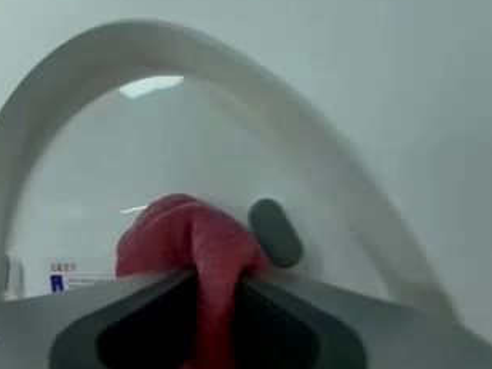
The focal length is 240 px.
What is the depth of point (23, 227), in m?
0.198
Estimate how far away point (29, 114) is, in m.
0.204
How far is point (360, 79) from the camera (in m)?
0.139
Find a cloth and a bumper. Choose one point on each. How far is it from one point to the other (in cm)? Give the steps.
Cloth: at (195, 243), depth ≈ 10.7 cm
Bumper: at (273, 234), depth ≈ 11.5 cm
Offset in the image plane ≈ 3.8 cm
Depth offset = 11.5 - 10.7 = 0.8 cm
Straight-line distance = √(offset in the image plane² + depth offset²) = √(3.8² + 0.8²) = 3.9 cm
